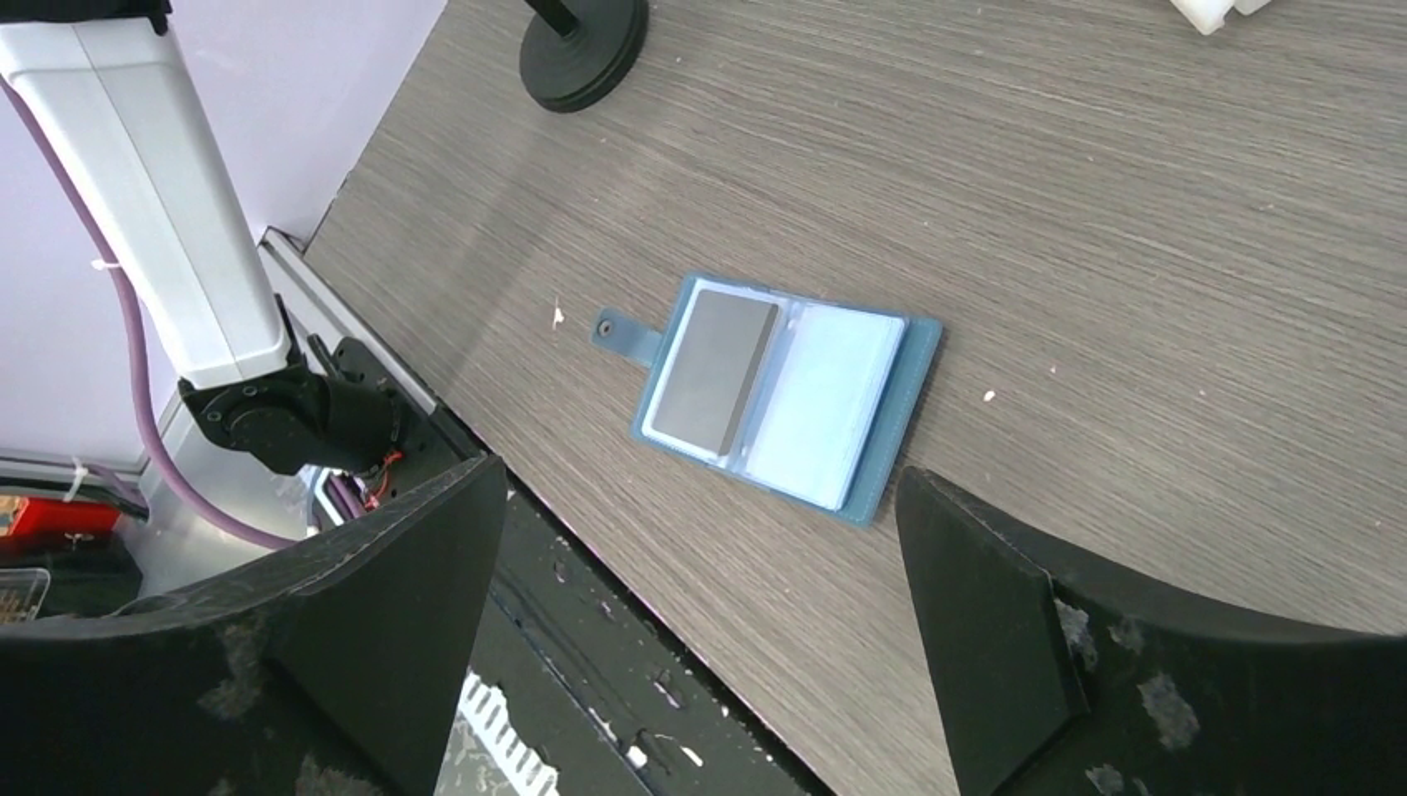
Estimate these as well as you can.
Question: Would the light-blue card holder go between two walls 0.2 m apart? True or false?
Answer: true

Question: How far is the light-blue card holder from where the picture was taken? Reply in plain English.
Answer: Looks like 0.354 m.

